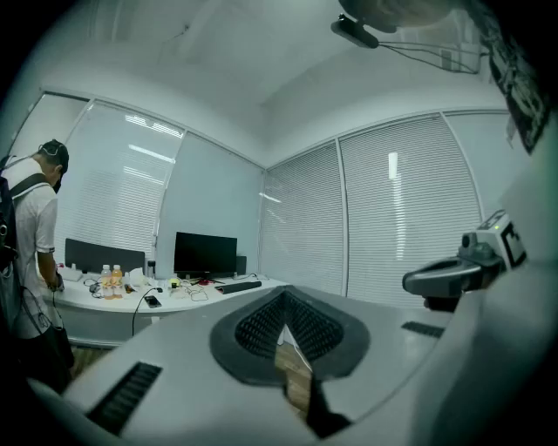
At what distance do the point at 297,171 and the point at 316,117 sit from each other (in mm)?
669

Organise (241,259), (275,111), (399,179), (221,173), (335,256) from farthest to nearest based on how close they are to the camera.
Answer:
1. (275,111)
2. (241,259)
3. (221,173)
4. (335,256)
5. (399,179)

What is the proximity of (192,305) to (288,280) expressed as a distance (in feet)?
3.211

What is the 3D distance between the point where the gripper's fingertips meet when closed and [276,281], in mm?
1376

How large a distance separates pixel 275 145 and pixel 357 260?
1.703 m

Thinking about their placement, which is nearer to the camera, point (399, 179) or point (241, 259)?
point (399, 179)

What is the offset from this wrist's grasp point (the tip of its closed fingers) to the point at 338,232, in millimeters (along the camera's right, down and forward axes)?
(469, 28, 929)

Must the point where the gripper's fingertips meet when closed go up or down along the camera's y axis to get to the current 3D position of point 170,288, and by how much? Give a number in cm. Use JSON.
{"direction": "down", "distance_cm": 42.7}

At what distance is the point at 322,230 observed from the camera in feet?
3.755

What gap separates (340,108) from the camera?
1.002m

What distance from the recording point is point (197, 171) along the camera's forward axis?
107.5 centimetres

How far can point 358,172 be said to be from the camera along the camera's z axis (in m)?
0.933

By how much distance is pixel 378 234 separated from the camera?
0.822m

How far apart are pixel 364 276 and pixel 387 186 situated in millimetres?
692

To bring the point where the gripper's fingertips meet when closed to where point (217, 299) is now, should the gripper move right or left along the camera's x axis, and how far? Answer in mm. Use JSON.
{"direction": "left", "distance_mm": 446}

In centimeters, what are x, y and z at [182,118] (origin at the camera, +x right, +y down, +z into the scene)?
(-98.9, -105.1, 92.4)

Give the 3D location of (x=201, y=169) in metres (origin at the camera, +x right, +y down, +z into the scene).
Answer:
(-0.759, -0.508, 1.098)

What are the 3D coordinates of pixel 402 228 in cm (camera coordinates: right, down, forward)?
(82.7, 4.3, 71.2)

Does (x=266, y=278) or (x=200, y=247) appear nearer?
(x=200, y=247)

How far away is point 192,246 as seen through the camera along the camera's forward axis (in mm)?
1019

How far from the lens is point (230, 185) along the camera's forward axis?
4.238 ft

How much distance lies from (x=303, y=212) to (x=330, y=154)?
62.0 centimetres

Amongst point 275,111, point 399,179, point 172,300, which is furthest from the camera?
point 275,111

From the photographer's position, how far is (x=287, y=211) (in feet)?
4.767

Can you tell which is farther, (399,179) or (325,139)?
(325,139)

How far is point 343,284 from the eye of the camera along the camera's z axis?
960mm

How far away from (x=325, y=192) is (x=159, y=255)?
1565 mm
